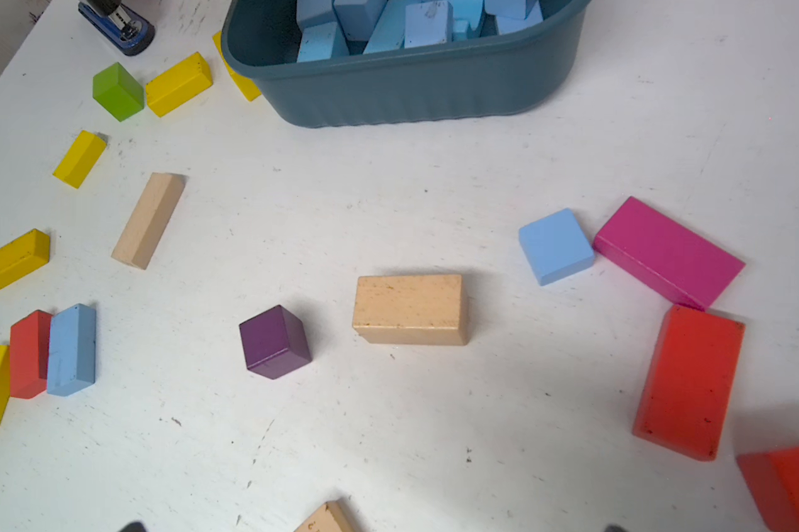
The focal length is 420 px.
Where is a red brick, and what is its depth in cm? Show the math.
Pixel: (30, 353)
Edges: (25, 399), (31, 313)
Span in the image = √((31 - 25)² + (399 - 313)²) = 86 px
Physical span ≈ 6.4 cm
Distance from the camera = focal length × physical span / span in the image = 420 × 6.4 / 86 = 31.3 cm
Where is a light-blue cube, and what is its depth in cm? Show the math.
Pixel: (555, 244)
Edges: (544, 218), (569, 275)
Span in the image = √((569 - 544)² + (275 - 218)²) = 62 px
Physical span ≈ 3.3 cm
Distance from the camera = focal length × physical span / span in the image = 420 × 3.3 / 62 = 22.4 cm
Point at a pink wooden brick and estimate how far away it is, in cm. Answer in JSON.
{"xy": [667, 253], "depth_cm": 21.1}
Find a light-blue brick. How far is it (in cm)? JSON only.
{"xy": [71, 349], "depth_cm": 31.4}
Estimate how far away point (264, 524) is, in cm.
24.4
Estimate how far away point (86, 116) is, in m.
0.439
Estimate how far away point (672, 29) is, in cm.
26.8
